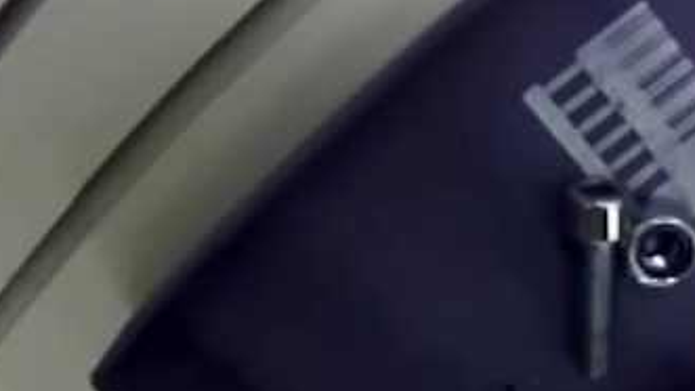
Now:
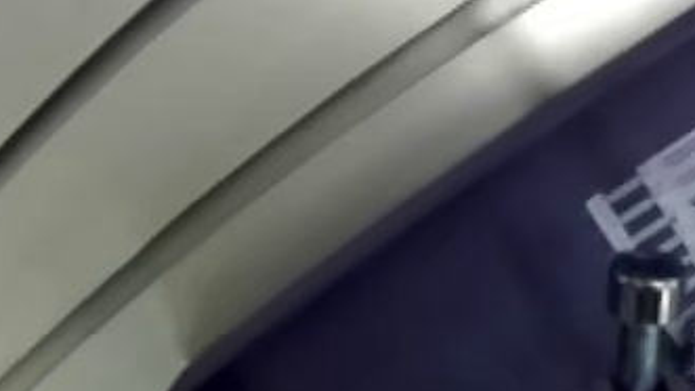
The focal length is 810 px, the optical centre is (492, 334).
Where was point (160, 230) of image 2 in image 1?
[88, 180]
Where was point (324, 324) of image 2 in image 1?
[264, 256]
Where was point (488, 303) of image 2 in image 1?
[431, 214]
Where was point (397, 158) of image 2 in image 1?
[319, 73]
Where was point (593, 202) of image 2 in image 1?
[530, 95]
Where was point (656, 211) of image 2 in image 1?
[600, 98]
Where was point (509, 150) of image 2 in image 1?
[428, 47]
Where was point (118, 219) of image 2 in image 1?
[45, 176]
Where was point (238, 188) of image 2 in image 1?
[161, 126]
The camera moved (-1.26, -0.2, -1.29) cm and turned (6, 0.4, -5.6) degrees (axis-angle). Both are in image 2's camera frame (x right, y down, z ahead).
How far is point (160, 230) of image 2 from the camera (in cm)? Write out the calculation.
Same point in image 1: (88, 180)
Lens distortion: too large to triangulate
Estimated depth ~ 19.9 cm
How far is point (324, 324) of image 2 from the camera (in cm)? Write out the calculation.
Same point in image 1: (264, 256)
Lens distortion: too large to triangulate
Estimated depth ~ 20.5 cm
